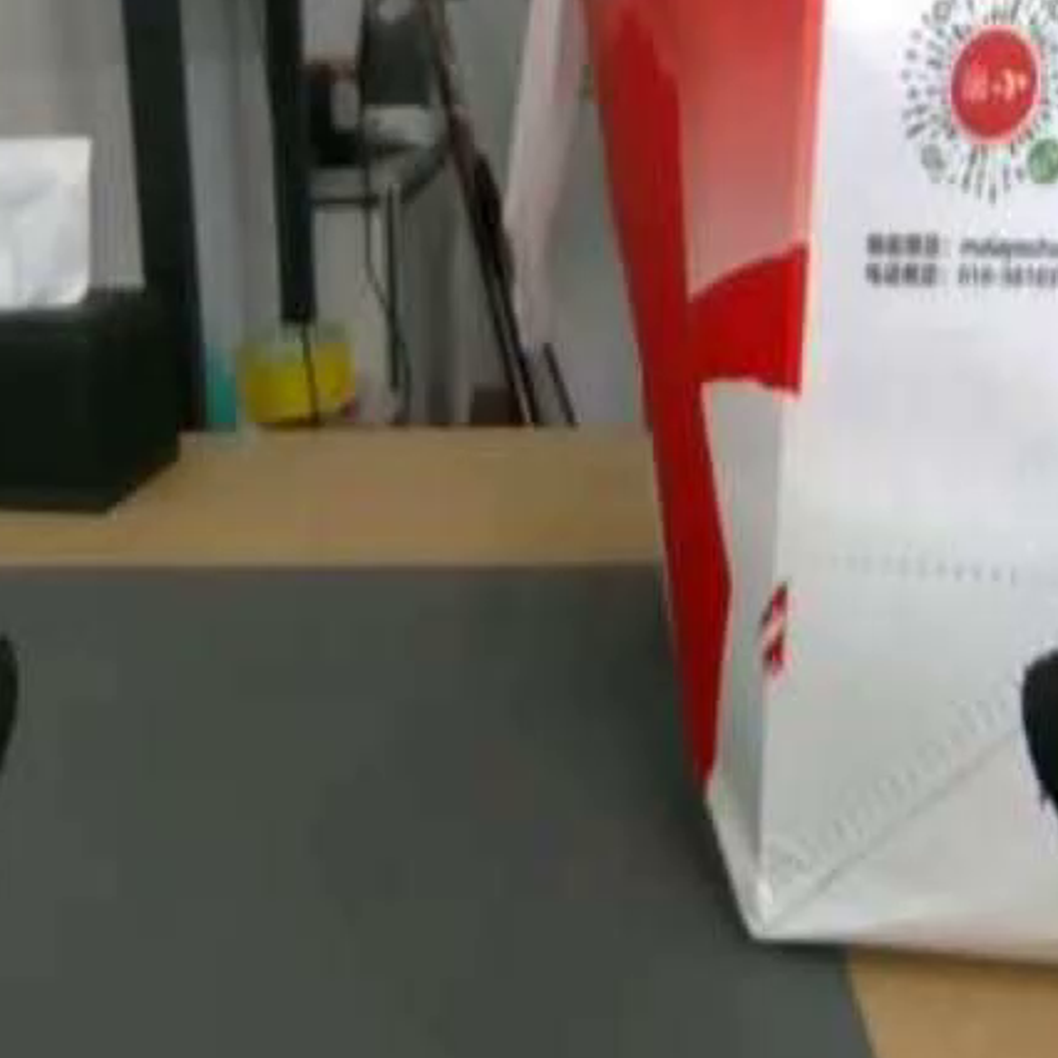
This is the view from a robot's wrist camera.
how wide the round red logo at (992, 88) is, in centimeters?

2

